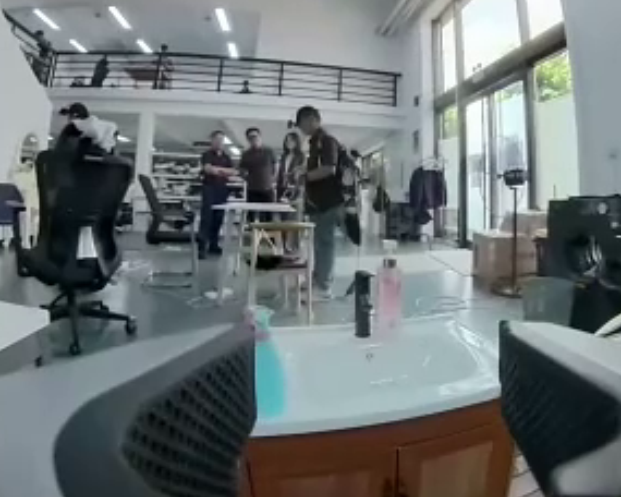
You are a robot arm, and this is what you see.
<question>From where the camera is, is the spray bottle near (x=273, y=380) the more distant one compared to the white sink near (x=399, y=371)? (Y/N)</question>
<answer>N</answer>
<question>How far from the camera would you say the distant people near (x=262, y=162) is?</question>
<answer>About 450 centimetres</answer>
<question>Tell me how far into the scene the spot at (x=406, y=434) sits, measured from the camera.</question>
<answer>About 61 centimetres</answer>
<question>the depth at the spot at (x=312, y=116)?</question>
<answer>About 265 centimetres</answer>
